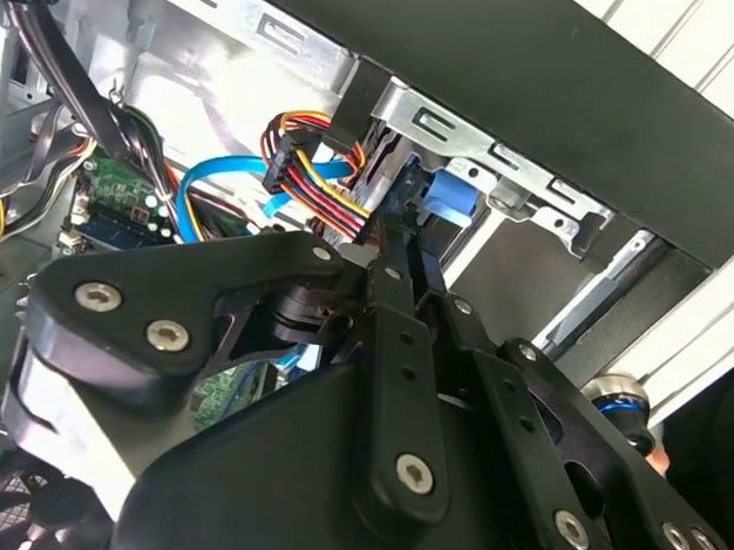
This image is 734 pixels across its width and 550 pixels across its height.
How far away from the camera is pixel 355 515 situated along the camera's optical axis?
61mm

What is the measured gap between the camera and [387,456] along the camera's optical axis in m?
0.063

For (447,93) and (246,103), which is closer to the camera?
(447,93)

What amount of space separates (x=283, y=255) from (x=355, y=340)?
2.5cm

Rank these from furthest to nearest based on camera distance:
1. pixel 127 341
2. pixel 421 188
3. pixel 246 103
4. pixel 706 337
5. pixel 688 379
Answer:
1. pixel 688 379
2. pixel 706 337
3. pixel 246 103
4. pixel 421 188
5. pixel 127 341

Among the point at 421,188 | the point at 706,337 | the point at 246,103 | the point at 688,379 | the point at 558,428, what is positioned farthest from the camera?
the point at 688,379

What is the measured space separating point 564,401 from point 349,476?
62 mm

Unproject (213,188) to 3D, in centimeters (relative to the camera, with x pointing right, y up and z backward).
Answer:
(-9.4, 5.3, -28.5)

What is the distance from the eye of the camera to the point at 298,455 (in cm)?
6.6

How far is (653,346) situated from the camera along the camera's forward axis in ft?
1.312

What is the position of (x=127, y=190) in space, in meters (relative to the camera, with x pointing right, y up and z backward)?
(-0.159, 0.056, -0.306)

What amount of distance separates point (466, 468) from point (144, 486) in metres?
0.049

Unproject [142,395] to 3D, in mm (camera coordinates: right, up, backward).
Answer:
(-31, -17, -65)

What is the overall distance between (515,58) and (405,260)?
0.194ft

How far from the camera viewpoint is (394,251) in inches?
5.17

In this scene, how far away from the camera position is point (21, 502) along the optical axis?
0.332 meters

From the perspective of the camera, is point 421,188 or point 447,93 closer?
point 447,93

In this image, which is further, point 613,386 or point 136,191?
point 613,386

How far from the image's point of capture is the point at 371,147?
0.701 ft

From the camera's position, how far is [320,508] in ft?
0.198

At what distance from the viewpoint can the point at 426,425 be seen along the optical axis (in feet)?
0.236

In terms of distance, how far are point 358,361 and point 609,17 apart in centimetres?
28.6

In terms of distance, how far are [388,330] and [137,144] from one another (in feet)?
0.631
